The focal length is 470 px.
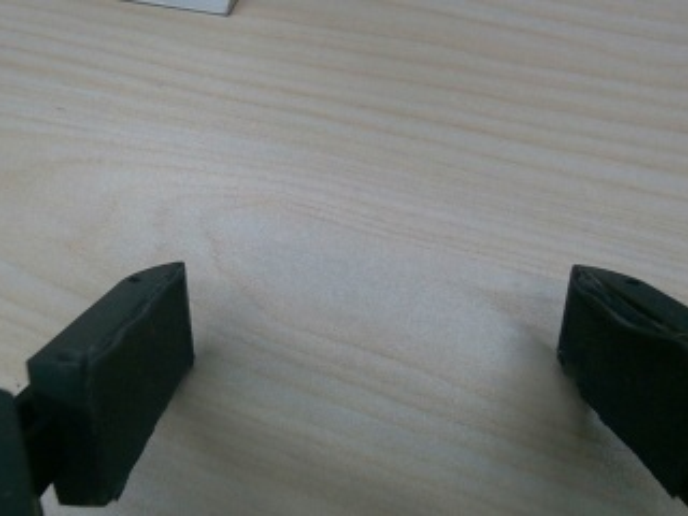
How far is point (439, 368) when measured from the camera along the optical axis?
0.331ft

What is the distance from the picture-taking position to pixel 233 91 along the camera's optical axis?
0.140m

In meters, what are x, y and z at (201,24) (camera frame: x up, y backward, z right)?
(0.079, -0.156, -0.048)

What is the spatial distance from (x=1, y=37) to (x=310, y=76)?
0.105 meters

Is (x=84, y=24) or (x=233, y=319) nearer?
(x=233, y=319)

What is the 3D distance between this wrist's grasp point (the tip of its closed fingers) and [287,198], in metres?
0.032

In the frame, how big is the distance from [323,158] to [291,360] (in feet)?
0.186

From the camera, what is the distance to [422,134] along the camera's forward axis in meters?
0.133

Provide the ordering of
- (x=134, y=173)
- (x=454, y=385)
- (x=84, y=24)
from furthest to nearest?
(x=84, y=24) → (x=134, y=173) → (x=454, y=385)

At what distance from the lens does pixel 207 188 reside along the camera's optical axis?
123 mm

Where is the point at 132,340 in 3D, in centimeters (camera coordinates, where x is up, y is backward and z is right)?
(-1.2, -6.5, -3.0)

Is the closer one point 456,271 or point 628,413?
point 628,413

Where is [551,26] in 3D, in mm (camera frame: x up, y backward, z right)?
(78, -158, 70)

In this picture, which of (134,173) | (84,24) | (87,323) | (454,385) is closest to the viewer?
(87,323)

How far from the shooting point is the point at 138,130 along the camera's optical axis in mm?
133

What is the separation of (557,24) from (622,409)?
0.447 ft

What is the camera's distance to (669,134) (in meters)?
0.135

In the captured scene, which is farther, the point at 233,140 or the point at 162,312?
the point at 233,140

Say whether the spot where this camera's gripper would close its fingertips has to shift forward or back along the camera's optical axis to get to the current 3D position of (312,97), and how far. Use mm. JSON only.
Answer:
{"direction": "forward", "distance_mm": 27}

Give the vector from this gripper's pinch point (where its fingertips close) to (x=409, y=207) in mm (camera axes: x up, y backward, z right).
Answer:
(19, -8, 10)

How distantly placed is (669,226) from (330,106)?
0.315ft

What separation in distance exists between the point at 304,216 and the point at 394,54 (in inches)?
2.67

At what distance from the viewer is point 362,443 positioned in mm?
93

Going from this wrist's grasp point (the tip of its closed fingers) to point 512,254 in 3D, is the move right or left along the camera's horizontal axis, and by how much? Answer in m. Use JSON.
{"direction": "right", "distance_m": 0.035}

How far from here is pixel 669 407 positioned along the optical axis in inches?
2.50

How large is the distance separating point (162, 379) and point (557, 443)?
0.252 ft

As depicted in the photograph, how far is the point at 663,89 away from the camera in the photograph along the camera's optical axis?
14.4cm
